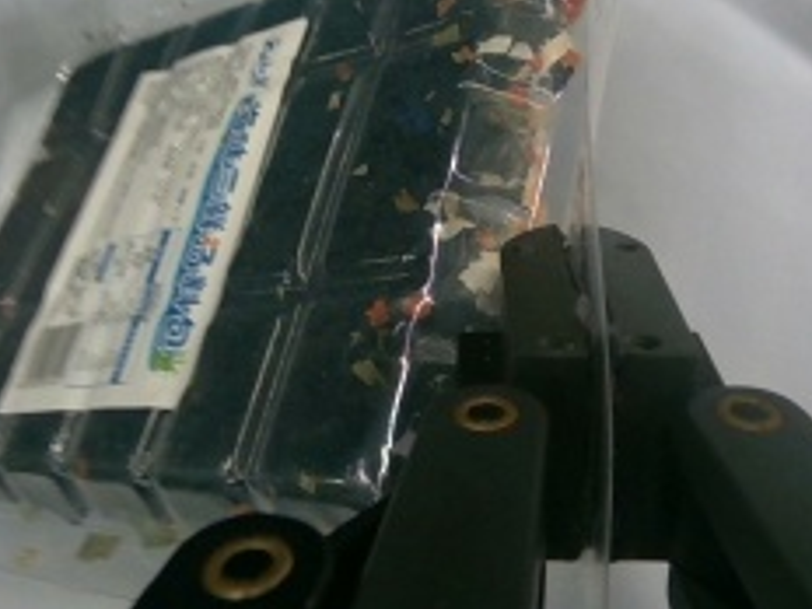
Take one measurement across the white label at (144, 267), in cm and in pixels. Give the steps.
Physical span ≈ 9.3 cm
Edges: (87, 406), (237, 44)
Span in pixels = √((237 - 87)² + (406 - 44)²) = 392 px
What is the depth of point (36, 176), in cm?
21.1
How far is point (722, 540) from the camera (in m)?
0.062
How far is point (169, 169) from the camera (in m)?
0.180
